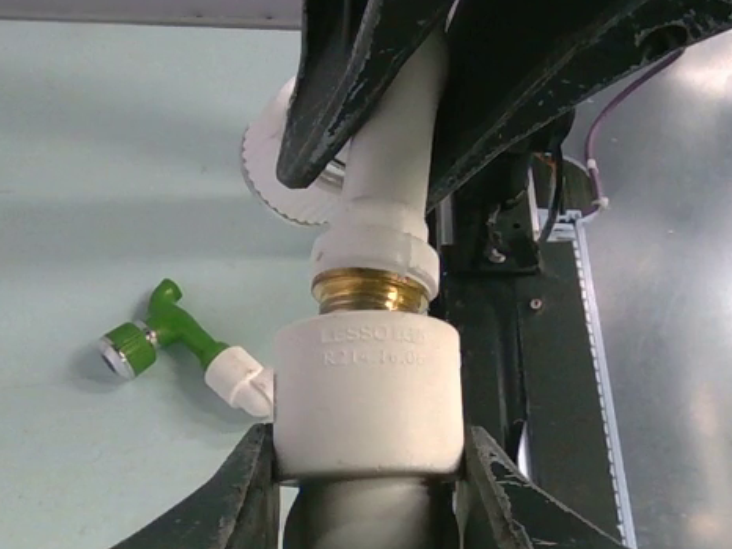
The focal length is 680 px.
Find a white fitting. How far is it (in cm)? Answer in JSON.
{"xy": [239, 379], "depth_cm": 49.0}
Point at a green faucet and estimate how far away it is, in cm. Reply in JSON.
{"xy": [132, 343], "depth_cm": 50.3}
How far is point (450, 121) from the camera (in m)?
0.155
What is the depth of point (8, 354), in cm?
53.2
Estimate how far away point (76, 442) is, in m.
0.498
